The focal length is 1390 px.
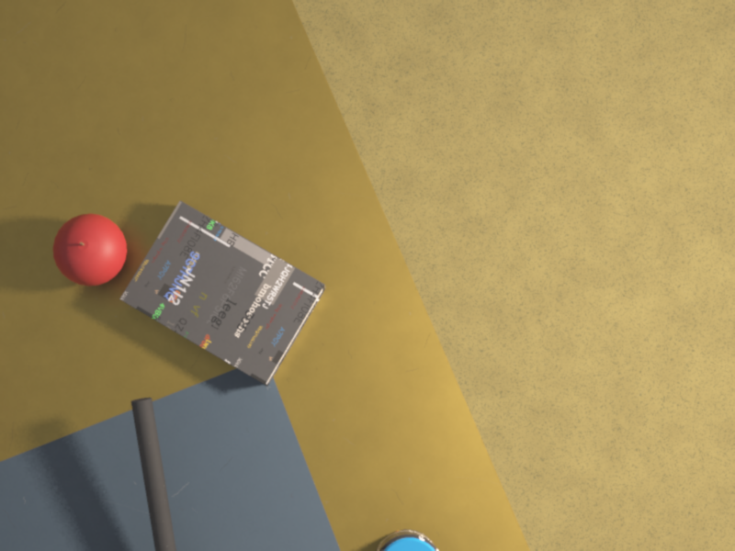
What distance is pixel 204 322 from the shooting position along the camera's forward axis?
1.496 metres

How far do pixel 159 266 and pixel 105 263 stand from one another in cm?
6.0

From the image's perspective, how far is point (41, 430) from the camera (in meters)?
1.516

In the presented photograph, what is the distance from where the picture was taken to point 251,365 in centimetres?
149.0

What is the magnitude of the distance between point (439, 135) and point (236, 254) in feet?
3.091

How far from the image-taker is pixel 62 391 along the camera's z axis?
1521 mm

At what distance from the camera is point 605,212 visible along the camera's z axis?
2.366 metres

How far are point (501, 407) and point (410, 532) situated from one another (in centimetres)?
90.5

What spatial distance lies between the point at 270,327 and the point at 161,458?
0.591 ft

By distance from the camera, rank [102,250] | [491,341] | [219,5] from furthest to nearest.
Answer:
[491,341] > [219,5] > [102,250]

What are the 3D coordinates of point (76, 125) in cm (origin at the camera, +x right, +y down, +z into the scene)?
(-32.6, -16.8, 156.0)

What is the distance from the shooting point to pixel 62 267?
1.483 meters

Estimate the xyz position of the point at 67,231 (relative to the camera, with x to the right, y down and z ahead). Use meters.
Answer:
(-0.318, -0.046, 1.478)

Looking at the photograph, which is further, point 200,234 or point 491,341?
point 491,341

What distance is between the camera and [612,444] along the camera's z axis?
7.594ft

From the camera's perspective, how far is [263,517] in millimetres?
1502

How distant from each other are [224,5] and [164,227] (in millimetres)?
269

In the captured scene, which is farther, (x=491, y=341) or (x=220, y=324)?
(x=491, y=341)

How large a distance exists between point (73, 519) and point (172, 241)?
31.8 cm

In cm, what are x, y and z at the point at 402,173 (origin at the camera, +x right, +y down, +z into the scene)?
(6.0, -17.5, 237.5)

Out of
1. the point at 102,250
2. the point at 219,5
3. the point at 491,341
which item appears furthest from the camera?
the point at 491,341

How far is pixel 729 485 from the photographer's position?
2.306 meters

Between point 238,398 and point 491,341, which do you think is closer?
point 238,398
